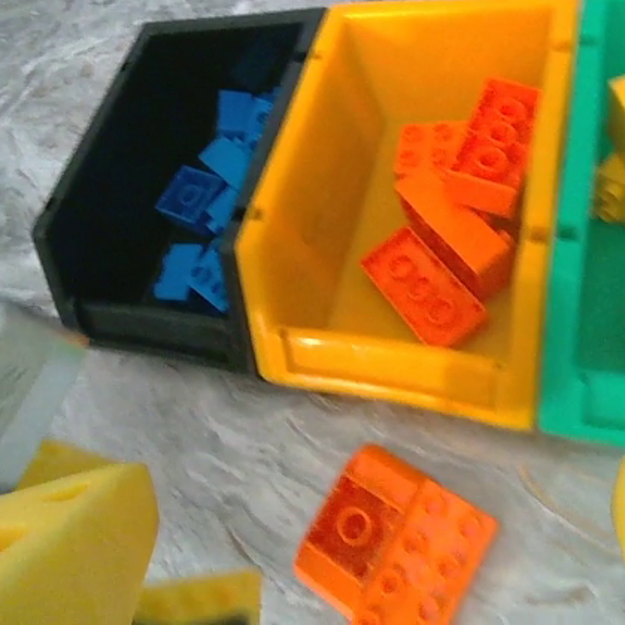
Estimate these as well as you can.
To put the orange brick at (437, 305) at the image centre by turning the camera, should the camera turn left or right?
right
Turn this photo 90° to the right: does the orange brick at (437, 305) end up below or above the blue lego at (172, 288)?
below
